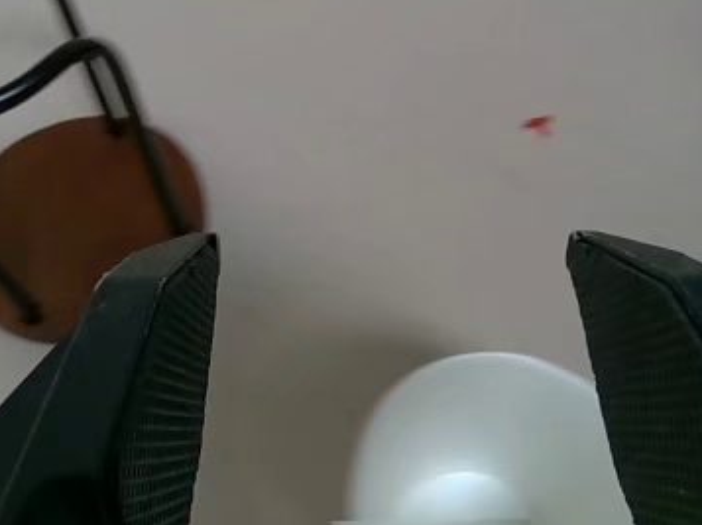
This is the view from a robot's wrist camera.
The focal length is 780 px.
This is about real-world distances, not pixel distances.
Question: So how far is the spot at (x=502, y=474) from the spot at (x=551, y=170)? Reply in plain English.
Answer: A string stretched from the spot at (x=502, y=474) to the spot at (x=551, y=170) would measure 13.4 cm.

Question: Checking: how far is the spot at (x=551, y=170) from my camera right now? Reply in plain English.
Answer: From the look of it, the spot at (x=551, y=170) is 32.9 cm from the camera.

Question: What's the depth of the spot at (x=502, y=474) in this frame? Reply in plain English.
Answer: Measured from the camera, the spot at (x=502, y=474) is 25.6 cm away.

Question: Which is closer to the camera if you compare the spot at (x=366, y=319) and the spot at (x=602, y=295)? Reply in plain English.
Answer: Of the spot at (x=366, y=319) and the spot at (x=602, y=295), nearest the camera position is the spot at (x=602, y=295).

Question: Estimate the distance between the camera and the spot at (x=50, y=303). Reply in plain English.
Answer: In camera coordinates, the spot at (x=50, y=303) has a depth of 29.9 cm.

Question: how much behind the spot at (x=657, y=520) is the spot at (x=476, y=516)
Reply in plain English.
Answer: In this image, the spot at (x=476, y=516) is behind the spot at (x=657, y=520) by roughly 17.7 cm.

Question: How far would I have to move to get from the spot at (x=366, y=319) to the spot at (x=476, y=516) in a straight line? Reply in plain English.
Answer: Straight-line distance, the spot at (x=366, y=319) to the spot at (x=476, y=516): 7.9 cm.

